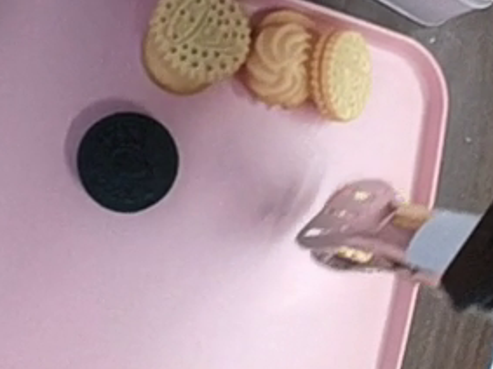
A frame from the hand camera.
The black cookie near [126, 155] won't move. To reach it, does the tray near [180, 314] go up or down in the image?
up

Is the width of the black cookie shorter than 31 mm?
No

